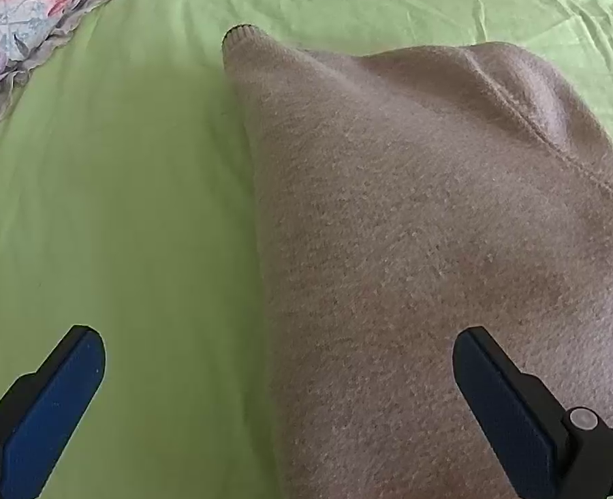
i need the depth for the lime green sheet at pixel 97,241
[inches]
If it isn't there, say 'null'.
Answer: 10.1in
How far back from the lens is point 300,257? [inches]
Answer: 6.8in
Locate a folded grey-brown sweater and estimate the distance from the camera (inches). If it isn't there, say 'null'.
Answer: 451,289, 6.6in
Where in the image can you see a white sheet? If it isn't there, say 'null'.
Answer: null
